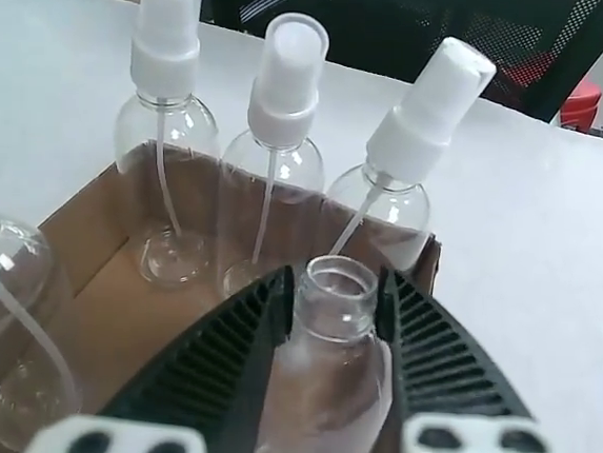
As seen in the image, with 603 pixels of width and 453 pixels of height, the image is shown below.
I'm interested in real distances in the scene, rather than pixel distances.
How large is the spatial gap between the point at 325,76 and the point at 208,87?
4.03 inches

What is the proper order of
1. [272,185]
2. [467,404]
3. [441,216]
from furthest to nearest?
[441,216]
[272,185]
[467,404]

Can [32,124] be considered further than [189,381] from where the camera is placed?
Yes

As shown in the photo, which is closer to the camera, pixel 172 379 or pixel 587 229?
pixel 172 379

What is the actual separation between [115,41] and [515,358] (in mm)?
377

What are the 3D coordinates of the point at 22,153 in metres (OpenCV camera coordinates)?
(-0.166, -0.044, 0.292)

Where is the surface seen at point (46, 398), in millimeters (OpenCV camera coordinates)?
(-100, 68, 192)

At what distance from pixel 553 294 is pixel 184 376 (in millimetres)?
246

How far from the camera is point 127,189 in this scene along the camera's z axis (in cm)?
21.2

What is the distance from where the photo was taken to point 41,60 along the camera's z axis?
0.36 meters

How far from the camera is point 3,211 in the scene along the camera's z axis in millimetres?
259

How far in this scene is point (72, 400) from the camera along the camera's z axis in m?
0.19

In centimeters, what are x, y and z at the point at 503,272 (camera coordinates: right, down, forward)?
(12.1, 2.7, 27.9)

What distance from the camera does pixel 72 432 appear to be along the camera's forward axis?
75mm

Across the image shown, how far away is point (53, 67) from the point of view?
35.9 centimetres

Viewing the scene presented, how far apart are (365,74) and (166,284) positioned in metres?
0.28

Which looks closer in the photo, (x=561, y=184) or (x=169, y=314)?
(x=169, y=314)

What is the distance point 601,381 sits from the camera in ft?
0.77

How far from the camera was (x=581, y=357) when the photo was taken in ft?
0.80

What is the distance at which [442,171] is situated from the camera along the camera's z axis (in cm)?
33.9

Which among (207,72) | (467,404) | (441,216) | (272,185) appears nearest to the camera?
(467,404)

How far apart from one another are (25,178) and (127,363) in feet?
0.45

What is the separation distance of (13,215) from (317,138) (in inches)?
7.68
